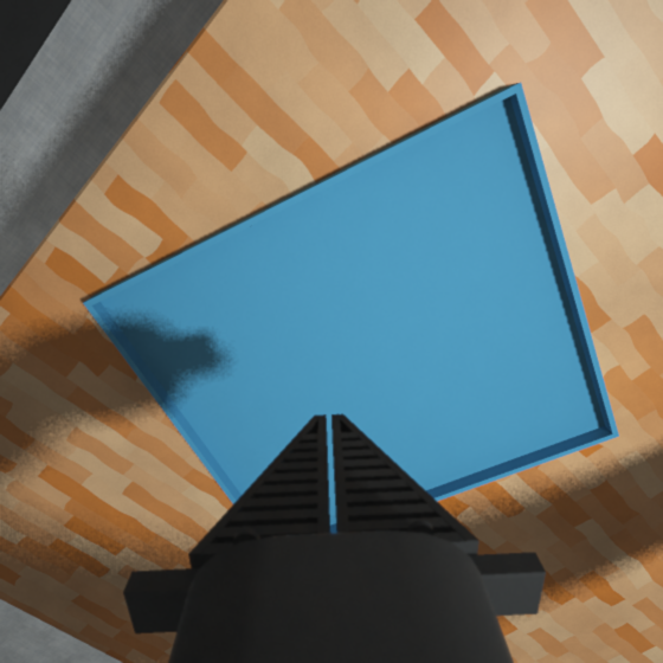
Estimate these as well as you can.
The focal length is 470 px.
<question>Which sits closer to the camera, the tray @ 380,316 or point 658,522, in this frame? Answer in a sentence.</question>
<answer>Of the two, the tray @ 380,316 and point 658,522, the one nearest the camera is the tray @ 380,316.</answer>
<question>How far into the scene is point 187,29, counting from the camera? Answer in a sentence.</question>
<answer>Relative to the camera, point 187,29 sits at a depth of 29.0 in.</answer>
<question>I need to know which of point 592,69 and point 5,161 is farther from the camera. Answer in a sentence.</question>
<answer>When point 592,69 and point 5,161 are compared by camera distance, the farther is point 5,161.</answer>
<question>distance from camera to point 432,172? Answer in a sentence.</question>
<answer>The estimated depth of point 432,172 from the camera is 9.4 in.</answer>
